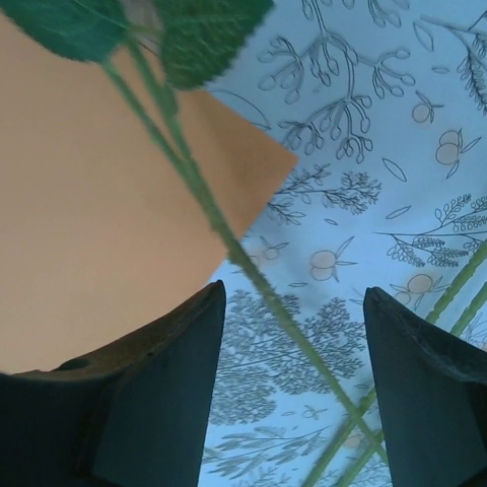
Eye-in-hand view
**To get the orange paper at (91, 237) out of the picture by the shortest sideways route, do I slide it left or right?
A. left B. right**
A

**Which side of the image centre is crowded by the orange paper at (91, 237), left or right?
A. right B. left**
B

